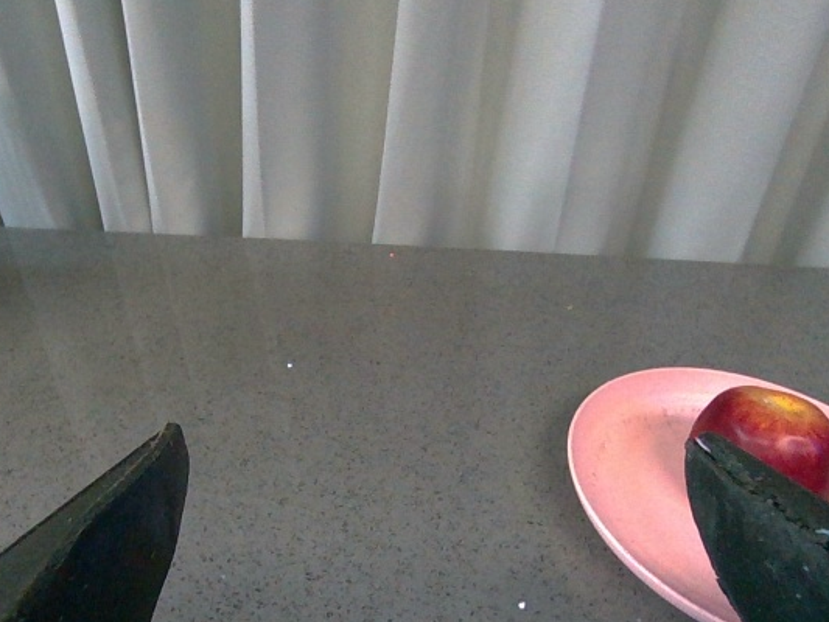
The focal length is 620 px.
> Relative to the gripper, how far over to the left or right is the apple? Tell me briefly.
Probably 22 cm right.
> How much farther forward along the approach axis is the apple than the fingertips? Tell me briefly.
20 cm ahead.
